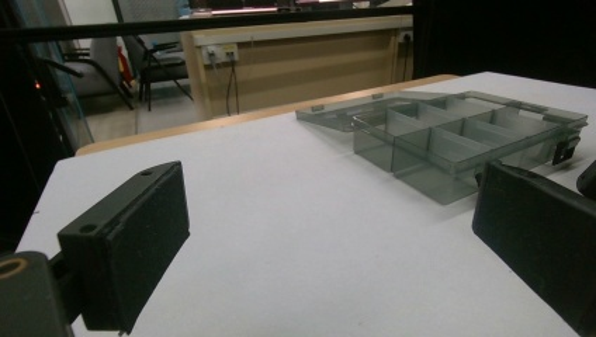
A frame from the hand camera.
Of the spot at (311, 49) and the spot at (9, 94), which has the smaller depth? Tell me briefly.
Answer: Closer: the spot at (9, 94)
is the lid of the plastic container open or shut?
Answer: the lid is open, flipped back behind the container.
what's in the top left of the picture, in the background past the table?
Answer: there are dark chairs with armrests back there.
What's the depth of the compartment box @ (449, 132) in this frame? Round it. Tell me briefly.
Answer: Depth: 1 foot.
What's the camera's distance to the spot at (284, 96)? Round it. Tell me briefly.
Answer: Roughly 6 feet from the viewpoint.
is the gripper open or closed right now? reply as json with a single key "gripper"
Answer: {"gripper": "open"}
